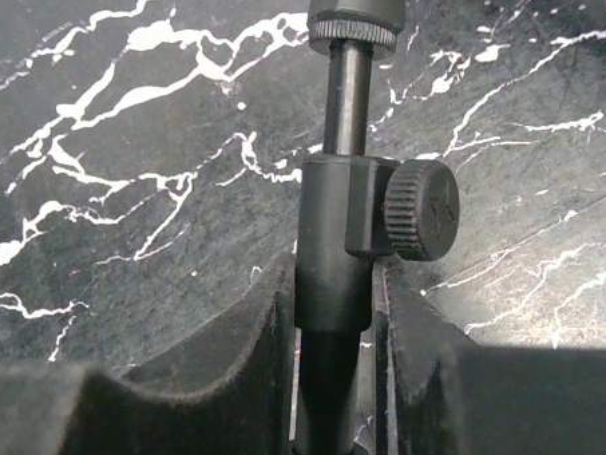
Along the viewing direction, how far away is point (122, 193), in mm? 248 millimetres
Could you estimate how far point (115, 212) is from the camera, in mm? 247 millimetres
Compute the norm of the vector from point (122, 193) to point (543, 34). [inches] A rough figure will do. 7 inches
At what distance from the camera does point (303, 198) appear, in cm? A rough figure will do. 13 centimetres
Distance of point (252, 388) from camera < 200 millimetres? yes
